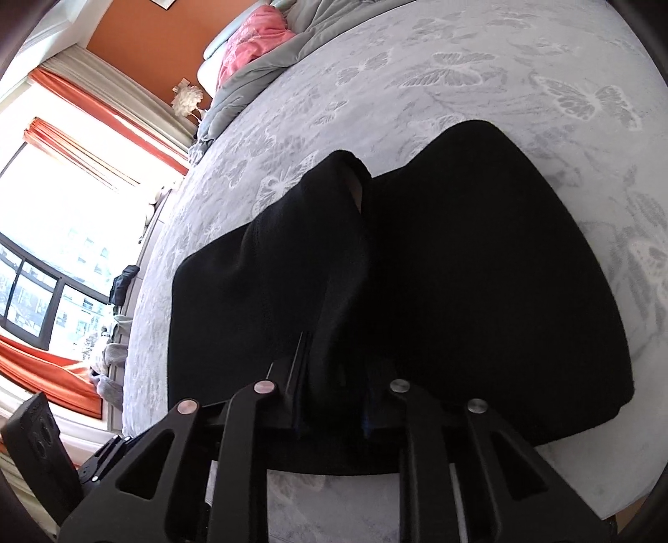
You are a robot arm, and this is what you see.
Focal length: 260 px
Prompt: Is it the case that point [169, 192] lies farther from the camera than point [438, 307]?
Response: Yep.

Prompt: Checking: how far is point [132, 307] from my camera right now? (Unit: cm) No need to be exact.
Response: The estimated depth of point [132, 307] from the camera is 122 centimetres.

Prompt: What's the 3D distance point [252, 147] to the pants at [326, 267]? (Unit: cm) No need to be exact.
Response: The distance separating point [252, 147] and the pants at [326, 267] is roughly 47 centimetres.

